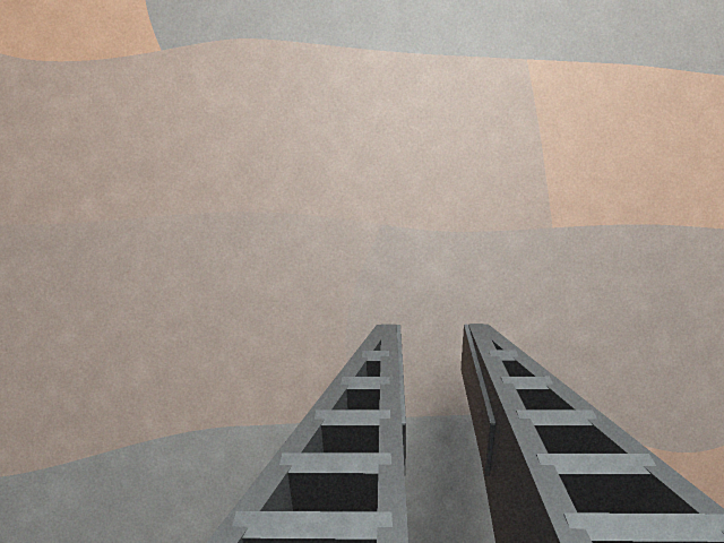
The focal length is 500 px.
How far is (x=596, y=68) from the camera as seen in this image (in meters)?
0.15

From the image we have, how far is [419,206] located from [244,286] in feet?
0.16

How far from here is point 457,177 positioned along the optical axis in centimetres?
13.7

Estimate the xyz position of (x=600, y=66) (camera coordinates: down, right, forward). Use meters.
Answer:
(-0.063, 0.073, 0.151)

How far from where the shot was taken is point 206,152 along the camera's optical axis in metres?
0.13

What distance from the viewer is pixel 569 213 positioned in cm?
13.7

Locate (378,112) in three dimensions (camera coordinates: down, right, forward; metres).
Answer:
(-0.045, 0.005, 0.140)

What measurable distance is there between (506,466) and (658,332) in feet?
0.26

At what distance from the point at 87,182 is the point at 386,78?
85 mm

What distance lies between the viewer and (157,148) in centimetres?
13.1

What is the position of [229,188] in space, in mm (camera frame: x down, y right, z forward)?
(-22, -34, 130)

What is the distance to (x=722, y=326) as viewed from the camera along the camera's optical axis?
0.432 ft

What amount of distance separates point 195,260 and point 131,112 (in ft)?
0.15

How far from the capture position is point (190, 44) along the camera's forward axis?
140 millimetres

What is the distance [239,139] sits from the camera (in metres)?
0.13

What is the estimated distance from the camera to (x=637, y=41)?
0.510 ft
